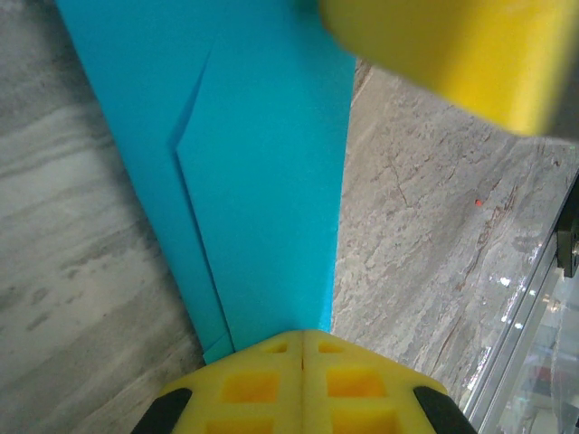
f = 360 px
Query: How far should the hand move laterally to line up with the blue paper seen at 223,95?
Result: 0.5 inches to the left.
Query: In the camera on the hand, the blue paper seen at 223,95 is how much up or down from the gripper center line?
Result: 2.5 inches up.
